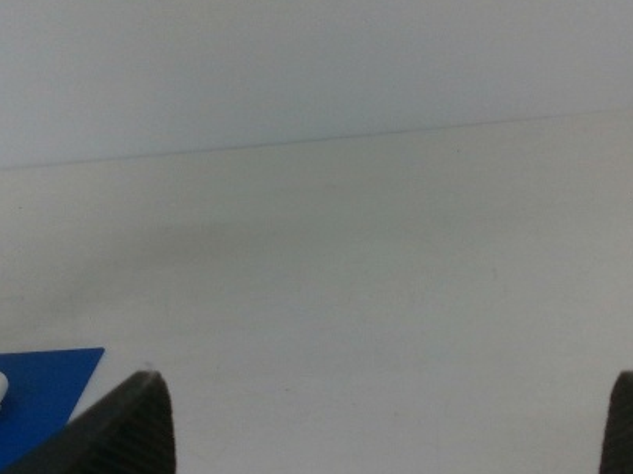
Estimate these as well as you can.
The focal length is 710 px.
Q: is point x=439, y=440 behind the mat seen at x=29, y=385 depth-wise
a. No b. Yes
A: a.
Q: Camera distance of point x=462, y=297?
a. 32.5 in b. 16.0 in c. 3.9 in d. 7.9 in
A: b.
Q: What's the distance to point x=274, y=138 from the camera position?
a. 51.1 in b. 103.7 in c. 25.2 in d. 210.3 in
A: c.
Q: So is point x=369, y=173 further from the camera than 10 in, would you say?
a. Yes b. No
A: a.
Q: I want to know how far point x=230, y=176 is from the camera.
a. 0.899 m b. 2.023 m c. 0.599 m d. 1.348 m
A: c.
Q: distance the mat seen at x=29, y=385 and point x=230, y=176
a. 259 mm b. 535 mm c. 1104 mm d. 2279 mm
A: a.
